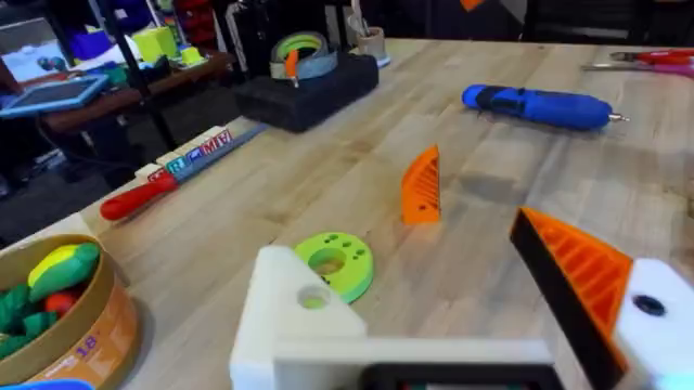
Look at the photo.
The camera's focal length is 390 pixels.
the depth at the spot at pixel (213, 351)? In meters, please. 0.349 meters.
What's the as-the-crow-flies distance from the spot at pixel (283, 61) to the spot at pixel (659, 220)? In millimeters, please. 601 millimeters.
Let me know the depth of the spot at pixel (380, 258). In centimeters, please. 41.0 centimeters.
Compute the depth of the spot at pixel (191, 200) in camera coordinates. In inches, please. 21.8 inches.
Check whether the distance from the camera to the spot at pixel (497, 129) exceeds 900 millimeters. No.
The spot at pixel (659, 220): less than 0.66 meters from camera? Yes.
